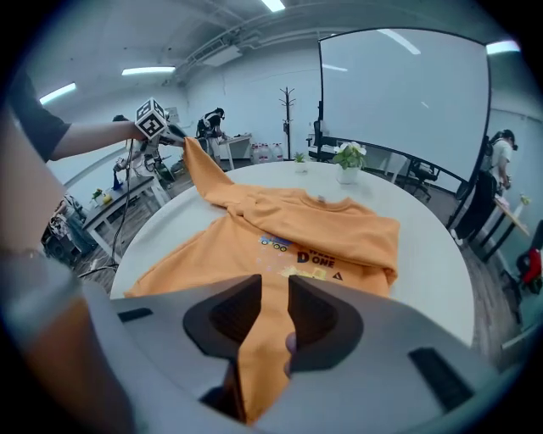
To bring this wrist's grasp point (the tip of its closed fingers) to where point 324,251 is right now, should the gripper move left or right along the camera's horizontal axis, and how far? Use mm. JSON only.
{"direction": "right", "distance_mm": 85}

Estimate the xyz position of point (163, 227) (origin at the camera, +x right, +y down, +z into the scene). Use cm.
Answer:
(-33.8, 4.0, 30.6)

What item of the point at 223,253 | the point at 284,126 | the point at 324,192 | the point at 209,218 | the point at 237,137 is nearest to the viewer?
the point at 223,253

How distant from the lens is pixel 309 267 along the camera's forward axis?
19.4 cm

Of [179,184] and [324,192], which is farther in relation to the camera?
[179,184]

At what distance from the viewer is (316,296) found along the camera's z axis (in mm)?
67

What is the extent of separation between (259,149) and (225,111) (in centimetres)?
169.1

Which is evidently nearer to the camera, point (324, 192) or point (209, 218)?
point (209, 218)

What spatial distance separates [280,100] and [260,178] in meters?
2.924

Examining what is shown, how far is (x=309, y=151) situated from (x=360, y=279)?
2.421m

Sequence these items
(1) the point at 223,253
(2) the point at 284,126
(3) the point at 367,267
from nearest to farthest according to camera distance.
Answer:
(3) the point at 367,267 < (1) the point at 223,253 < (2) the point at 284,126

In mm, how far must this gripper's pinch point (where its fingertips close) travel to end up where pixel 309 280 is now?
37

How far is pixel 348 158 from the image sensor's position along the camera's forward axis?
1.208ft

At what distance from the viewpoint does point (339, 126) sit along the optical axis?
0.839 metres

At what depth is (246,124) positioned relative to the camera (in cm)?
288.7

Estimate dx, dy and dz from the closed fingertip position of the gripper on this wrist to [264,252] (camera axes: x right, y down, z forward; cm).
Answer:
(-1.5, 1.6, 11.7)

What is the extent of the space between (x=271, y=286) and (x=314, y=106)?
10.121ft

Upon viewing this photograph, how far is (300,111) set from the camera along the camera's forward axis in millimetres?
2237

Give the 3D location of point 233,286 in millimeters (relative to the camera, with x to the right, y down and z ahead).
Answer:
(-30, 51, 80)

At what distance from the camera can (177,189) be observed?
252.1cm

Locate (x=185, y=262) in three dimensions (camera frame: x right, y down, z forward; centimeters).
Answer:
(-16.9, 8.9, 19.8)

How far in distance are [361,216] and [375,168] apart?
3.112 metres

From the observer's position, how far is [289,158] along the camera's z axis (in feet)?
9.609

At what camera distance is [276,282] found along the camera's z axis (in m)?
0.176

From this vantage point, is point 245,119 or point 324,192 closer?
point 324,192

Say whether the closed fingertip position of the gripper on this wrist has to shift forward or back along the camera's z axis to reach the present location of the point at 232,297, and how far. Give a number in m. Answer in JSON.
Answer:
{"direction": "back", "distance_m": 0.035}

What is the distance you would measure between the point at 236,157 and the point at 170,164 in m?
2.197
